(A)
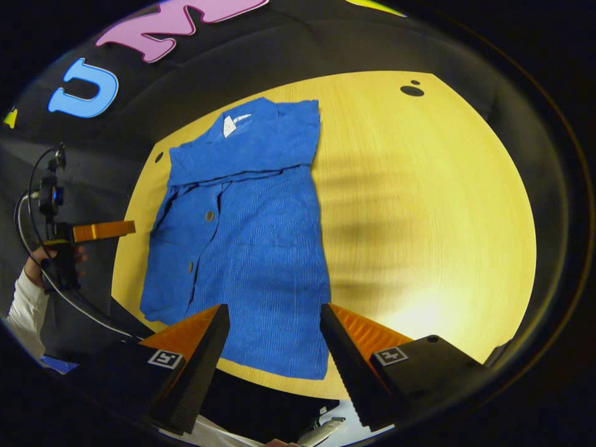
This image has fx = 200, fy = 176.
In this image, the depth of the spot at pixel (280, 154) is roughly 33 centimetres.
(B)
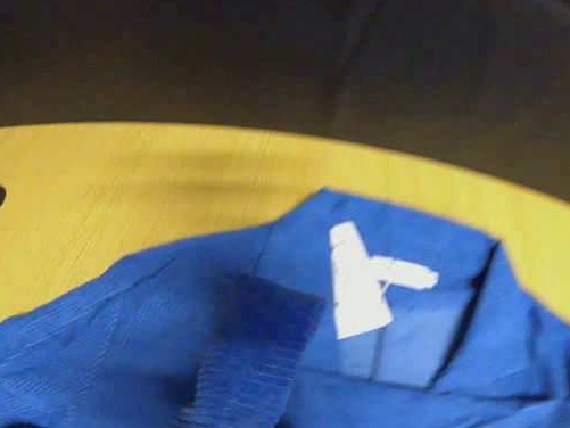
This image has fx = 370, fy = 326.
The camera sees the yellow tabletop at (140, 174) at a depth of 34 centimetres.
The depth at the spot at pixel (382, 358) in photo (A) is 7 centimetres.
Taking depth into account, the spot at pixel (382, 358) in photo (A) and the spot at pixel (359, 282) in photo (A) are 17 centimetres apart.
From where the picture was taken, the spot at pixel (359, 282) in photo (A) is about 23 centimetres away.
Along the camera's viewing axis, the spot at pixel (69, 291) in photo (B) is 25 centimetres out.
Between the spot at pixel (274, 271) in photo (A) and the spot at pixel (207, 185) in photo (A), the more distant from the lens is the spot at pixel (207, 185) in photo (A).
